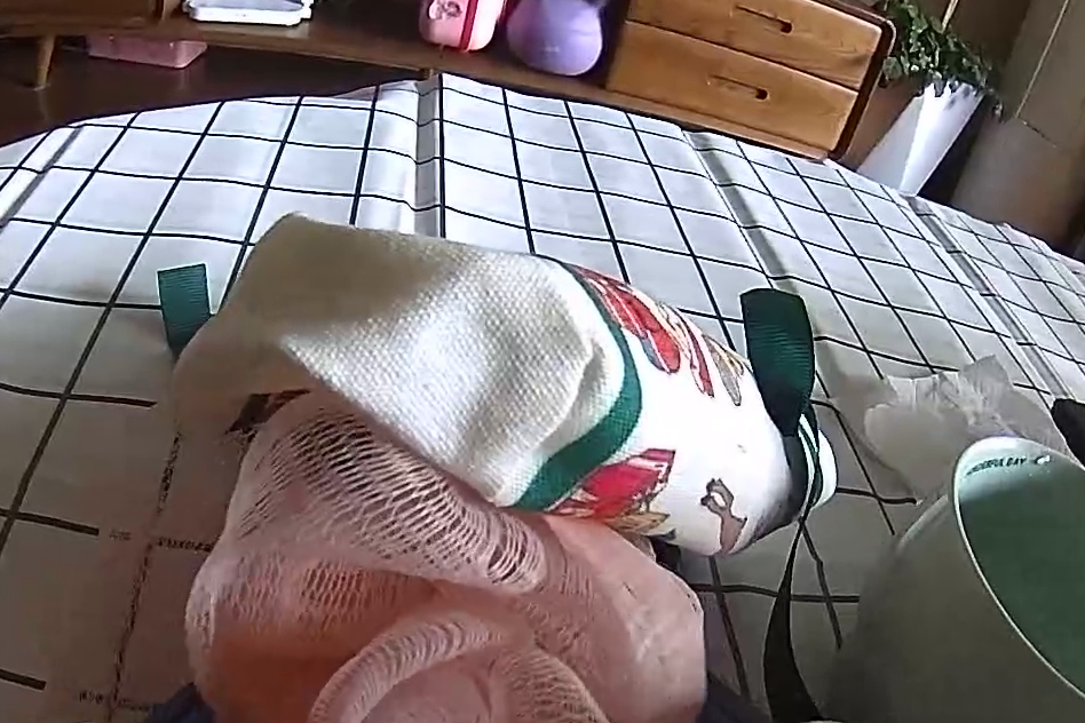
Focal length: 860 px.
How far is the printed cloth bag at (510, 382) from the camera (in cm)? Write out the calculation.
Real size ≈ 3.4 cm
Opposite edges: (492, 502), (531, 255)
Apparent size = √((531 − 492)² + (502 − 255)²) = 250 px
Depth = focal length × real size / apparent size = 860 × 3.4 / 250 = 11.7 cm
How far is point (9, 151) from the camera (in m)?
0.33
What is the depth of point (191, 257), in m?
0.29
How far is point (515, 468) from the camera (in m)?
0.12
